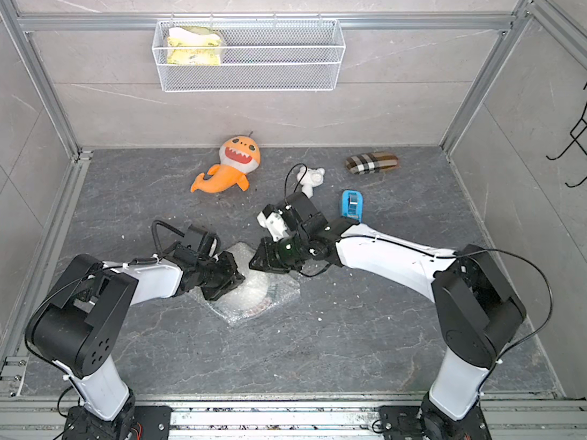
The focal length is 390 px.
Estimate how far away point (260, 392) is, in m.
0.80
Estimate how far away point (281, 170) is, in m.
1.18
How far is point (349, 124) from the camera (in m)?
1.20
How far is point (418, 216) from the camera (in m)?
1.07
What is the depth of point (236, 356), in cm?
83.9
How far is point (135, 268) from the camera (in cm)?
57.7
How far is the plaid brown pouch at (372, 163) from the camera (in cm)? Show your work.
Actual span ≈ 16.3 cm
Opposite edges: (343, 163), (400, 163)
Apparent span = 400 - 343 = 57 px
Distance from the camera = focal length * actual span / apparent span = 390 * 16.3 / 57 = 111.5 cm
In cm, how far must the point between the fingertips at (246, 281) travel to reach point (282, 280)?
8.6
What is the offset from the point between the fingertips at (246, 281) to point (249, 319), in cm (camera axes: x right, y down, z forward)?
0.6, 6.9, -6.0
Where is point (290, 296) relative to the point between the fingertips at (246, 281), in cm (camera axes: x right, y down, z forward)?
10.1, 2.7, -2.6
